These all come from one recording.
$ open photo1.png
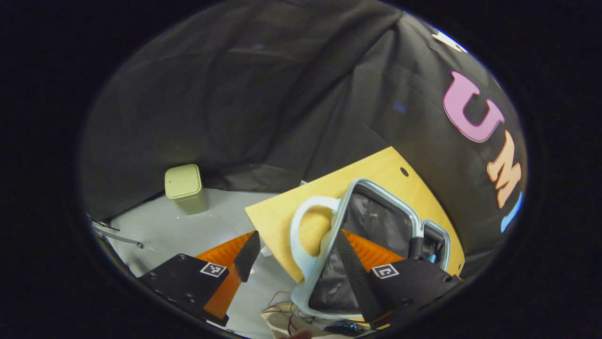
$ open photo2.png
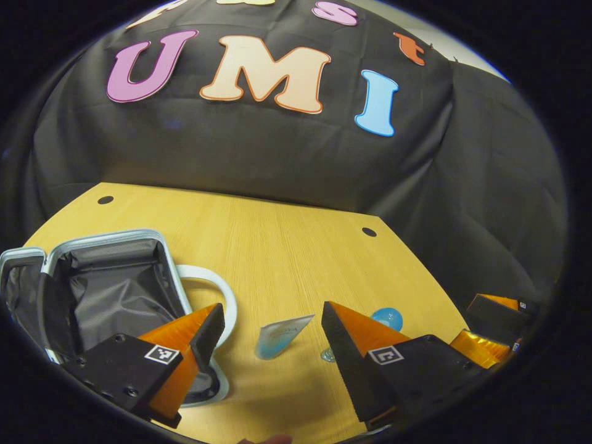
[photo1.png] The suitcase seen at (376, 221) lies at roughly 0.25 m from the camera.
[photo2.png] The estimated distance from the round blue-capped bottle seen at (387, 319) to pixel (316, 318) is 0.15 m.
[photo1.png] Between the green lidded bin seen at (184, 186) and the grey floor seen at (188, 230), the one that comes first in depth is the green lidded bin.
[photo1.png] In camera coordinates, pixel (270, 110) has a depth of 0.56 m.
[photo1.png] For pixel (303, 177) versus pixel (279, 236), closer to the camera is pixel (279, 236).
